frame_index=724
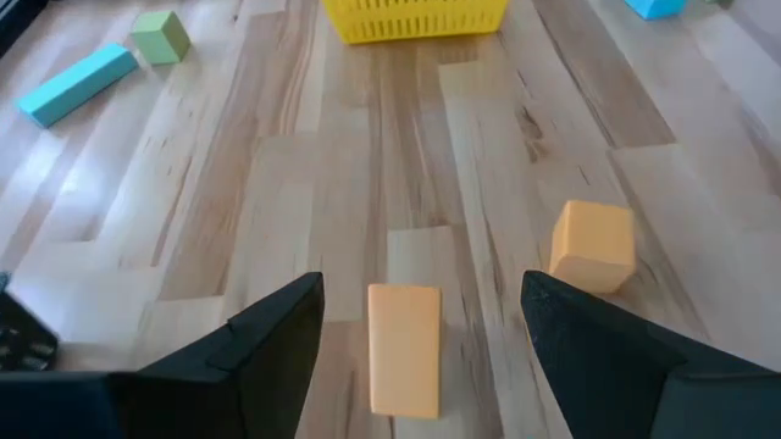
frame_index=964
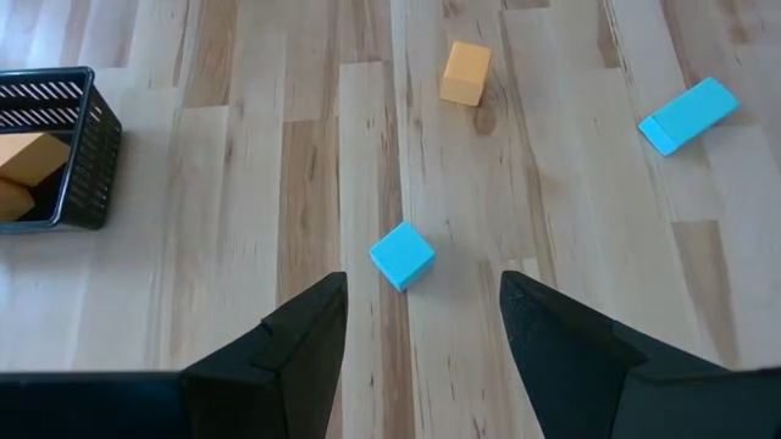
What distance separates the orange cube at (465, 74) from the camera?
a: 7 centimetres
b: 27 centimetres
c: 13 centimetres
b
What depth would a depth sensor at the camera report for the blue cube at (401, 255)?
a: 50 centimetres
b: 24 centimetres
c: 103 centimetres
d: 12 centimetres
b
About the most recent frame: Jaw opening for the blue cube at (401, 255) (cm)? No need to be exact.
3 centimetres
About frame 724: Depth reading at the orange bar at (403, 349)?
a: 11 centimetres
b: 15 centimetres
b
